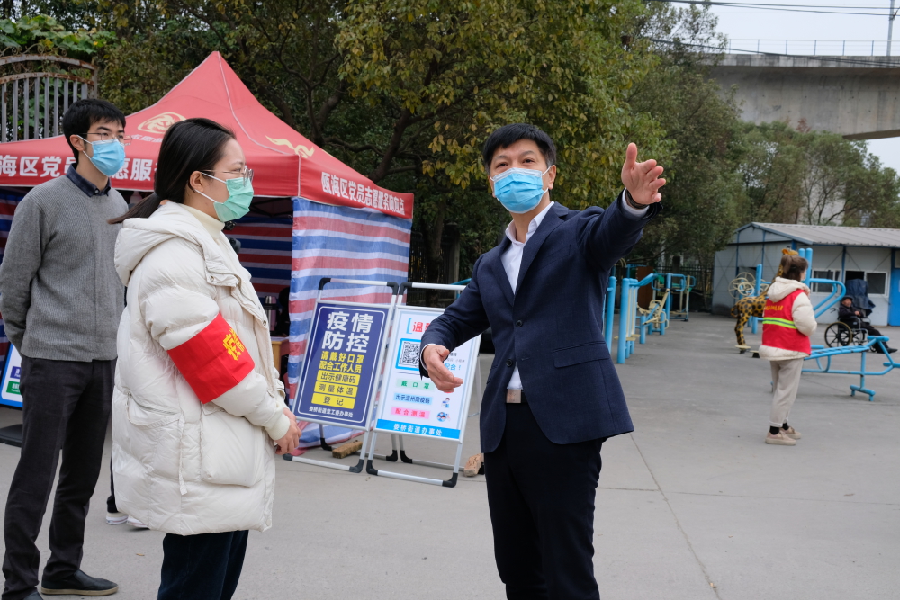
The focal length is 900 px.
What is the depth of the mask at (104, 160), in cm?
297.0
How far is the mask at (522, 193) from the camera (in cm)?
238.0
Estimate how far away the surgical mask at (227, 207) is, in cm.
211.0
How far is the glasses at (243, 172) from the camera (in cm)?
211.0
